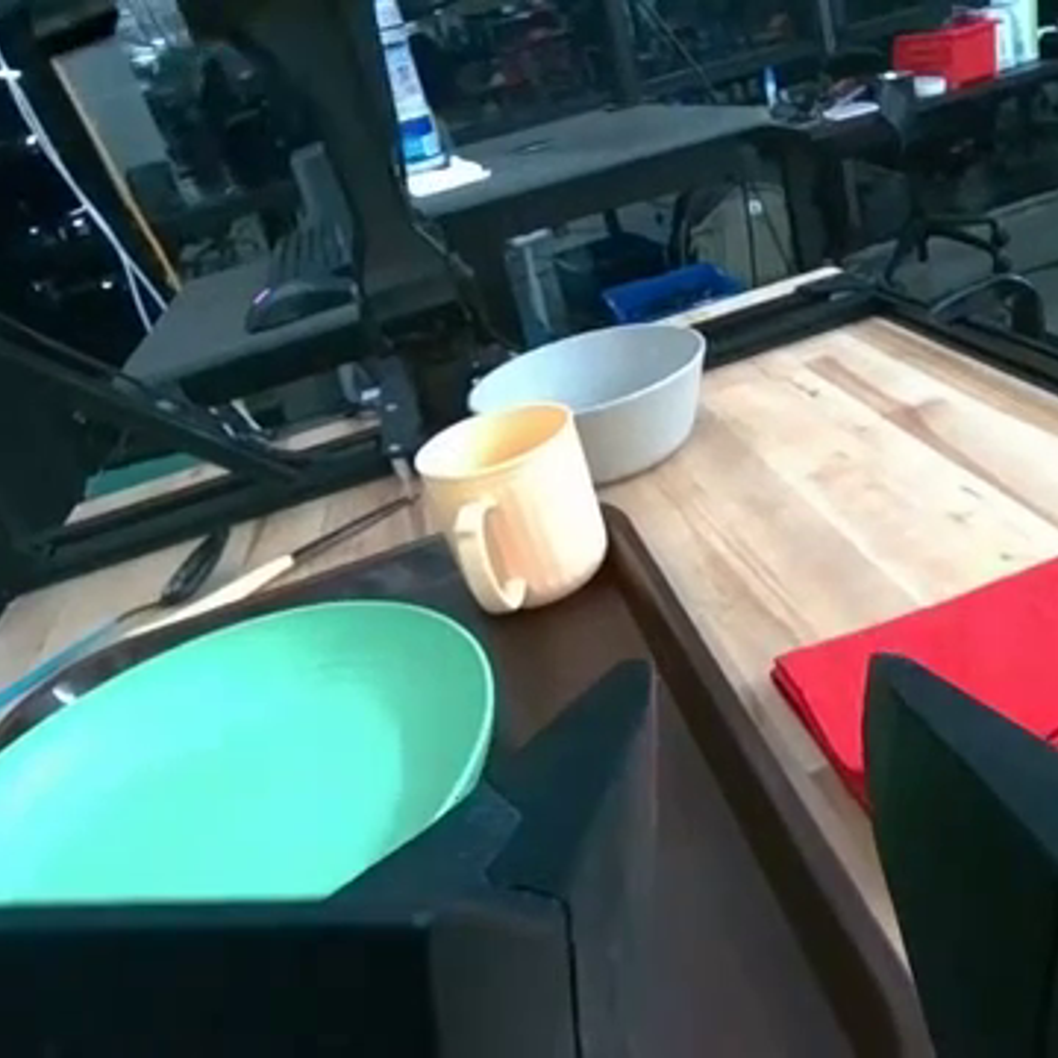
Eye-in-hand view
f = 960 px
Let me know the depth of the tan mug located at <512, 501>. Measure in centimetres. Maybe 47.5 centimetres.
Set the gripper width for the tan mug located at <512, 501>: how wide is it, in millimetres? Roughly 80 millimetres.
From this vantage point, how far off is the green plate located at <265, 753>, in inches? Around 17.9 inches.
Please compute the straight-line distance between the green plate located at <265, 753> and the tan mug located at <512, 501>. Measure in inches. Straight line: 6.7 inches.
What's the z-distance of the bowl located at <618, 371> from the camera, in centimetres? It's roughly 72.3 centimetres from the lens.
